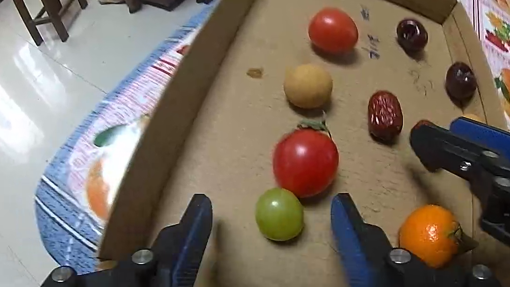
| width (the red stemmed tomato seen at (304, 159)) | 0.031 metres |
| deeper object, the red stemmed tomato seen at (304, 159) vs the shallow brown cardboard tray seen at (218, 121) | the shallow brown cardboard tray |
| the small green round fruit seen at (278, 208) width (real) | 0.021 metres |
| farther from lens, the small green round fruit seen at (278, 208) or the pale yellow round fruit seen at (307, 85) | the pale yellow round fruit |
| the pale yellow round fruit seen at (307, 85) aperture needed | 0.029 metres |
